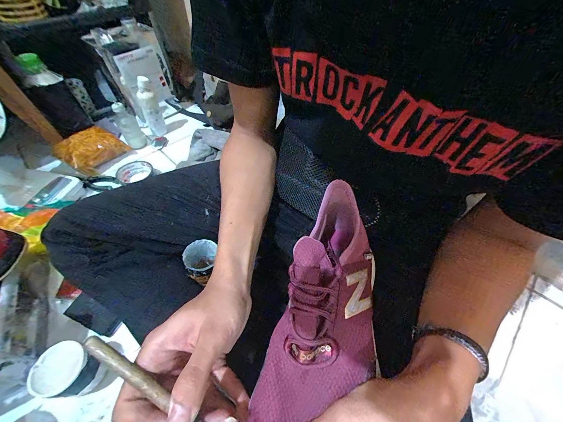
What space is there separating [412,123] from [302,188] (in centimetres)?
18.8

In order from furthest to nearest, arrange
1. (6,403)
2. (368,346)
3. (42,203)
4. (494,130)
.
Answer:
(42,203) → (6,403) → (368,346) → (494,130)

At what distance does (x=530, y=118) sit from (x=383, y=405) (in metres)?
0.291

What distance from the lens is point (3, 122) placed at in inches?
18.64

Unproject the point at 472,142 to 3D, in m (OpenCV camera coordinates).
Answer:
(0.151, -0.055, 0.188)

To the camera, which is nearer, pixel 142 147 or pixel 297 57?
pixel 297 57

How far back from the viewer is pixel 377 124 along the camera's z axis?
216mm

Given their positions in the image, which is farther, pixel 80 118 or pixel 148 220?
pixel 80 118

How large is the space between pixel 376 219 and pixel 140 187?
364 millimetres

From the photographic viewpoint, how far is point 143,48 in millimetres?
675

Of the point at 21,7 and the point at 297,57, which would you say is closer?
the point at 297,57

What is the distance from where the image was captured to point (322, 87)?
0.245m

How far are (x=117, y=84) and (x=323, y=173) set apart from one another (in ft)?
2.311

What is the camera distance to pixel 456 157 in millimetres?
202

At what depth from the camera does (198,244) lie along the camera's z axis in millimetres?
365

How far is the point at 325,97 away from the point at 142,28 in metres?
0.754

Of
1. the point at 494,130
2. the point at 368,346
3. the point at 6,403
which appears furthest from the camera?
the point at 6,403

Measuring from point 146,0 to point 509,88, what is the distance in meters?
0.934

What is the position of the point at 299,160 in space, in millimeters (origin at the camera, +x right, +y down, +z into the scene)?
(26, -75, 350)

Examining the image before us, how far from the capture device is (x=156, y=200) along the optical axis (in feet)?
1.203

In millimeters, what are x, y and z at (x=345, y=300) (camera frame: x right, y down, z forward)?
(57, 80, 212)

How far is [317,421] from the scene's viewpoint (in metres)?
0.162

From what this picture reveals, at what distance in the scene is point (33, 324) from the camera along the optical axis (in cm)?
37.4
